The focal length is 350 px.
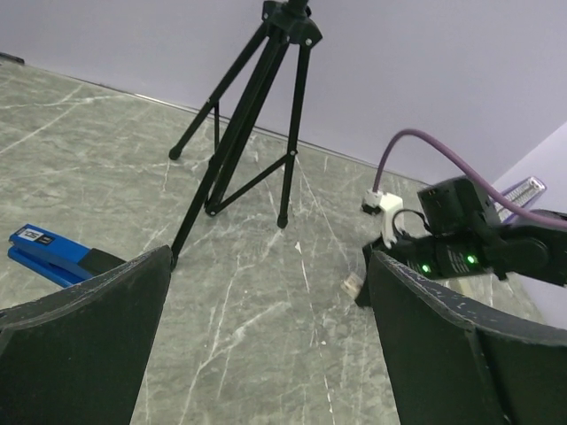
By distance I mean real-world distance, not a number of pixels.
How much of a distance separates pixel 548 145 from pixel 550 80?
182 millimetres

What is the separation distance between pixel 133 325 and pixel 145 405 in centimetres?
28.9

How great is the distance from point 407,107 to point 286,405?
65.7 centimetres

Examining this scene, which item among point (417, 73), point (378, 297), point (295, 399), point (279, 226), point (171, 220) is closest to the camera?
point (378, 297)

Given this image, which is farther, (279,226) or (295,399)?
(279,226)

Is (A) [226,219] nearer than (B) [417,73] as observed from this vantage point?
Yes

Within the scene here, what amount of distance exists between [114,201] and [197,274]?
0.517 ft

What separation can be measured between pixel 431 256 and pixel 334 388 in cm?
20.8

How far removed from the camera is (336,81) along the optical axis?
2.335ft

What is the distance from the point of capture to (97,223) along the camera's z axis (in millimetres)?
449

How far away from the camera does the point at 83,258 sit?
35.8 centimetres

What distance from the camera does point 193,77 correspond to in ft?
2.18

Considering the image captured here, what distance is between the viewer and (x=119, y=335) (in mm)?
103

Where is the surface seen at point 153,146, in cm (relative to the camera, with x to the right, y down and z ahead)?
(-21.8, -11.6, 58.7)

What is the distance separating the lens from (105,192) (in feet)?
1.59

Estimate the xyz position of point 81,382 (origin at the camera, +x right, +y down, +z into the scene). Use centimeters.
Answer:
(-4.9, 4.1, 8.4)

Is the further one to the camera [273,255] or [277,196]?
[277,196]

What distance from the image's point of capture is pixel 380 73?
70.9 cm

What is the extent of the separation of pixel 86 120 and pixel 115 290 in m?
0.56

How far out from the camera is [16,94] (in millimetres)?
534

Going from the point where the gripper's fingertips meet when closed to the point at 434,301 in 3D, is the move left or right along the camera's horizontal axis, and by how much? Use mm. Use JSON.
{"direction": "right", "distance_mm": 45}

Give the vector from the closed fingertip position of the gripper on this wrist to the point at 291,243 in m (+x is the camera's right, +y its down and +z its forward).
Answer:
(0.020, 0.029, 0.427)

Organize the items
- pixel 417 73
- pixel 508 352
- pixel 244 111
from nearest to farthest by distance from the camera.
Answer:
pixel 508 352, pixel 244 111, pixel 417 73

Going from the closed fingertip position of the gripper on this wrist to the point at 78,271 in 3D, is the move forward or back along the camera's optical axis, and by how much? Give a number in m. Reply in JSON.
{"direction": "forward", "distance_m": 0.213}

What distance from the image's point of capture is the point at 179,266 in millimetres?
460

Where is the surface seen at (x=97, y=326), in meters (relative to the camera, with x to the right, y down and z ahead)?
(-0.049, 0.030, 0.091)

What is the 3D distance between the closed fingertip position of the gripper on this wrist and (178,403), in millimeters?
290
